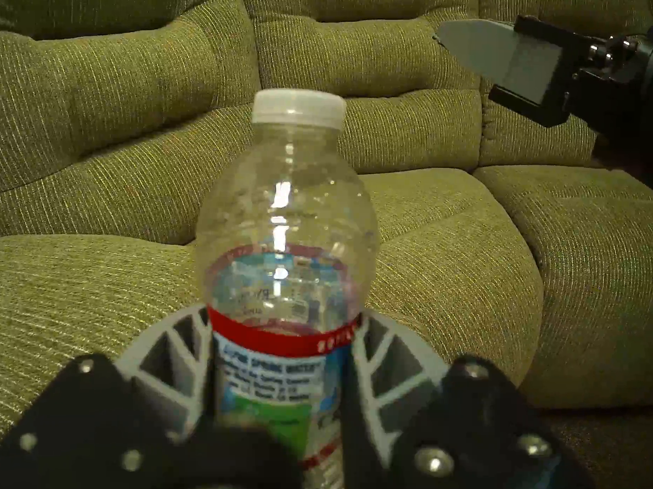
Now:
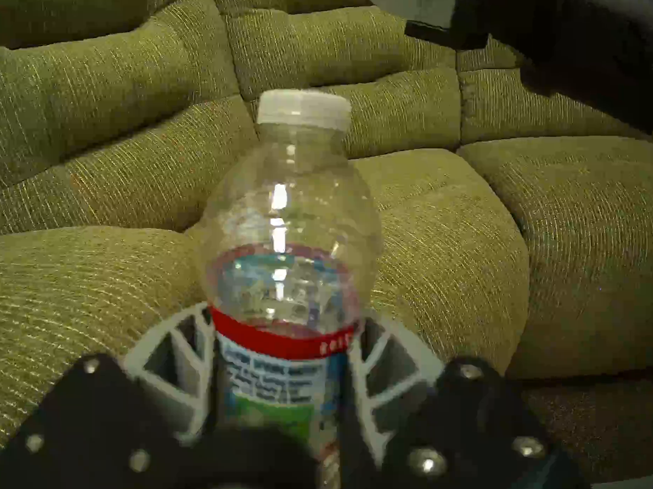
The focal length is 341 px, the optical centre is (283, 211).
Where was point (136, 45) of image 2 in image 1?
[164, 44]
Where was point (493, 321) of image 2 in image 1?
[505, 355]
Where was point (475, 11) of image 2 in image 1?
[571, 93]
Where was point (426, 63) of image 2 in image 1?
[450, 82]
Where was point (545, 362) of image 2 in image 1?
[547, 392]
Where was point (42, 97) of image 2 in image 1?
[66, 92]
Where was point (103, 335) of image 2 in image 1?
hidden
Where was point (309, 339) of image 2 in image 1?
moved
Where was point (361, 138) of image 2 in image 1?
[380, 154]
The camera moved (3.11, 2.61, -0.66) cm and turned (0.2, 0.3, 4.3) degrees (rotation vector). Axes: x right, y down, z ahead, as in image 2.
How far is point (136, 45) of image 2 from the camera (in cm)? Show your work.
In image 1: (164, 44)
Lens distortion: too large to triangulate
Depth by eye ≈ 62.0 cm
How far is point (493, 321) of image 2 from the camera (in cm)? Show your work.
In image 1: (505, 355)
Lens distortion: too large to triangulate
Depth by eye ≈ 45.1 cm
